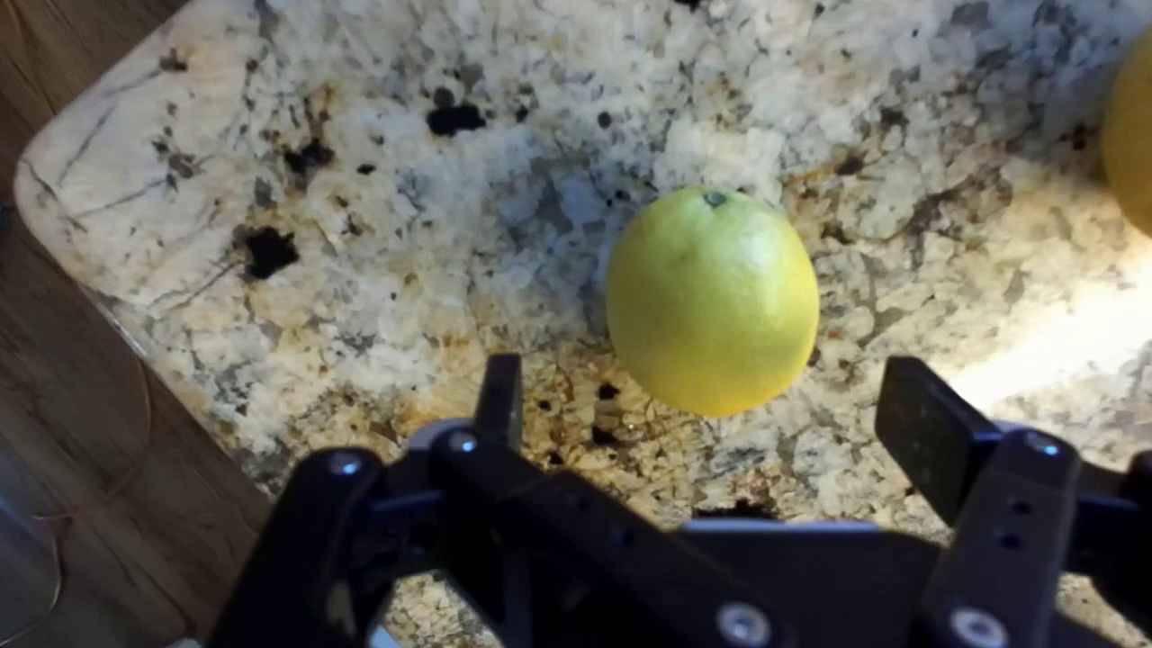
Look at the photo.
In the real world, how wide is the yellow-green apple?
5.5 cm or so.
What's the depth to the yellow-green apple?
The camera is 16.0 cm from the yellow-green apple.
